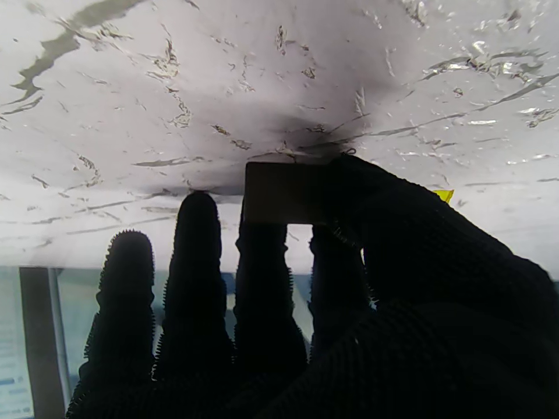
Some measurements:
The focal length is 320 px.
[request] What's the depth to the point at <48, 46>, in cm? Digits only.
[reply] 6.3
[request] Which one is more distant from the lens: the point at <223, 198> or the point at <253, 125>?
[reply] point at <223, 198>
[request] Determine whether the point at <269, 235> is located at a distance greater than 5 centimeters from the camera.
[reply] Yes.
[request] Depth estimate for the point at <192, 52>, please. [cm] Digits only.
[reply] 6.5
